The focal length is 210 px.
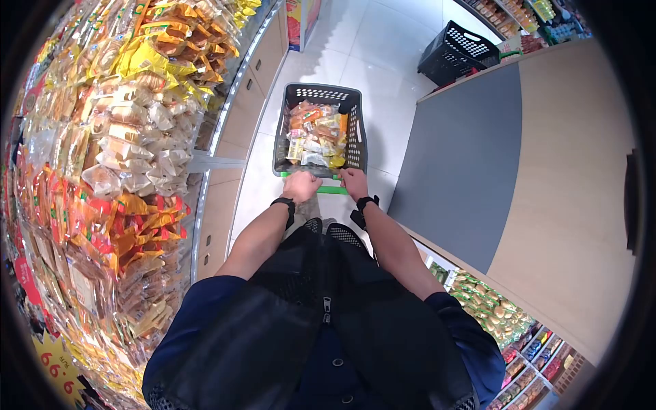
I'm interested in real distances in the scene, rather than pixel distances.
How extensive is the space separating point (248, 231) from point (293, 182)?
0.850ft

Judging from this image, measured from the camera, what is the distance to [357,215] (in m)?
0.60

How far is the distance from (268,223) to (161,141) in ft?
1.14

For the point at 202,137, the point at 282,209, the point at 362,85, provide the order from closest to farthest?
the point at 282,209 < the point at 202,137 < the point at 362,85

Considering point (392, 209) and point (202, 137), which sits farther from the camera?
point (392, 209)

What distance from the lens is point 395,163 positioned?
143.9 cm

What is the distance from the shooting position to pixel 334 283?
0.29 metres

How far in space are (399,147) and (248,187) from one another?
3.650 feet

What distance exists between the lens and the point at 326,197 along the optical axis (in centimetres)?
146.9

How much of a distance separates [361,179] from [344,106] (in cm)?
64.5

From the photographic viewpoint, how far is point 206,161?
71.9 centimetres

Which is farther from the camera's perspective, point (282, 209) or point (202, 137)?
point (202, 137)

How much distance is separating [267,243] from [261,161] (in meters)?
1.04

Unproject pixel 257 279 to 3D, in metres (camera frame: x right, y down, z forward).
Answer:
(-0.086, 0.104, 0.262)

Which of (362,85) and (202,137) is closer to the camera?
(202,137)

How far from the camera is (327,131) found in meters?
1.04

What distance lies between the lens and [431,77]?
131.9cm

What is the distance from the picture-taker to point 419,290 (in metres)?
0.27

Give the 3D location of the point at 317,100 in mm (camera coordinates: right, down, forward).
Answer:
(-19, -556, 1052)

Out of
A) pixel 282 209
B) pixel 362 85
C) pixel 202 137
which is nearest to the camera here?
pixel 282 209

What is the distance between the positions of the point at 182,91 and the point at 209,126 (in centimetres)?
24.9

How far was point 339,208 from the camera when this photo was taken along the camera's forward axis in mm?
1505

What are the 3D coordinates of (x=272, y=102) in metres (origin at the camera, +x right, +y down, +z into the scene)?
(-0.322, -0.677, 1.277)
